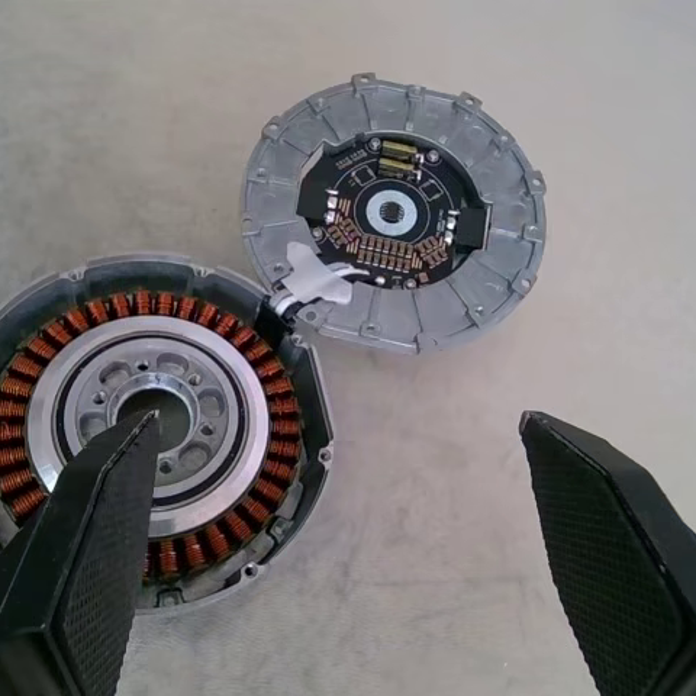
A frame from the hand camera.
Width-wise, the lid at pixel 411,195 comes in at 0.086 m.
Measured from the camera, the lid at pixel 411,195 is 0.169 m away.
